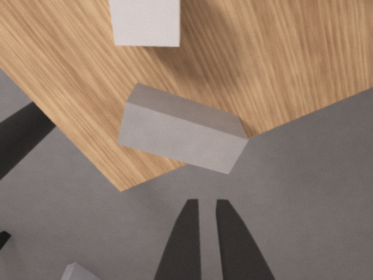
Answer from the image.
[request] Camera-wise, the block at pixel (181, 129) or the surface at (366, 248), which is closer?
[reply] The nearer one is the block at pixel (181, 129).
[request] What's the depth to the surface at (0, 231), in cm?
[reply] Its depth is about 130.2 cm.
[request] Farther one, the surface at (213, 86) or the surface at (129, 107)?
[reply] The surface at (213, 86) is more distant.
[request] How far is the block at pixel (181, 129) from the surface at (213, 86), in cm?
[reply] About 5.5 cm, straight-line.
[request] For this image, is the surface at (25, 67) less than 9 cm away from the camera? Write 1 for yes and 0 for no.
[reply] 0
